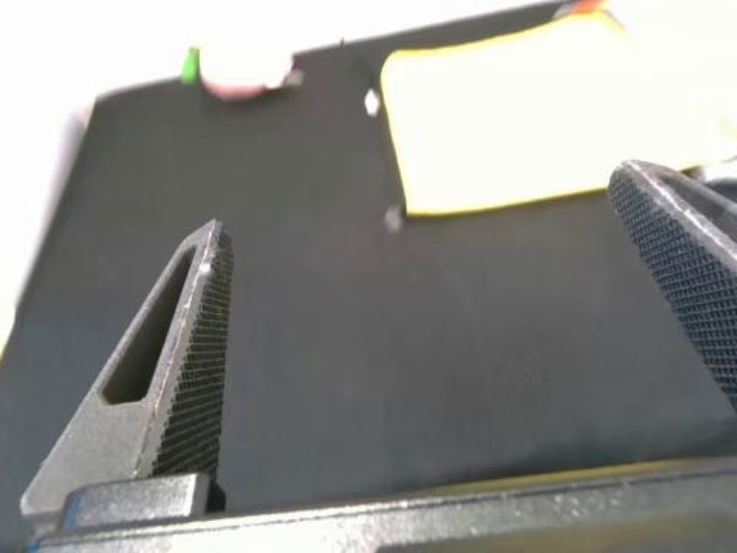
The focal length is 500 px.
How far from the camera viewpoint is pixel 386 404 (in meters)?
0.35

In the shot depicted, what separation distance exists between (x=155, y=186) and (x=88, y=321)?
18.7 centimetres

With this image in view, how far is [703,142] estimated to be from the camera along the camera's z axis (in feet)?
1.79

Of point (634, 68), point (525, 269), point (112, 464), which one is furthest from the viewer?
point (634, 68)

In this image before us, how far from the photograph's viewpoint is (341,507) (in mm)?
52

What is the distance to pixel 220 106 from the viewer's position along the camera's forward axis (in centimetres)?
64.5

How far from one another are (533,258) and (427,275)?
0.320ft

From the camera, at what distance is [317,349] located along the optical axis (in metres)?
0.38

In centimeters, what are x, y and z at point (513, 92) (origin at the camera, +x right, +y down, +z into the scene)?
(17.3, -22.1, 60.6)

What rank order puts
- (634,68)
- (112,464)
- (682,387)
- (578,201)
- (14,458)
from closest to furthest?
1. (112,464)
2. (14,458)
3. (682,387)
4. (578,201)
5. (634,68)

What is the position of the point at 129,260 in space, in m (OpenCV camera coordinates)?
(-0.219, -0.015, 0.440)

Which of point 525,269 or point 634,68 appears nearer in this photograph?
point 525,269

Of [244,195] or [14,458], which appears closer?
[14,458]

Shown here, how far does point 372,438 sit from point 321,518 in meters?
0.29

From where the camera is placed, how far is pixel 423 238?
0.47 metres

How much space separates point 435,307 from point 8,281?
0.38 meters

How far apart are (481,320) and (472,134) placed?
0.25 meters

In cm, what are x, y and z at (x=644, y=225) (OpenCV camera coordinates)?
(5.9, -1.1, 11.0)

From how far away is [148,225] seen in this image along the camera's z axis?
0.48m

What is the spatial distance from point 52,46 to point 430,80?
1.552 ft

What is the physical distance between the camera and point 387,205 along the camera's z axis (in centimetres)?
50.0

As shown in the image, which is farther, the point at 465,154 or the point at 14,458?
the point at 465,154

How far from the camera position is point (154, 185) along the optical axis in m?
0.52
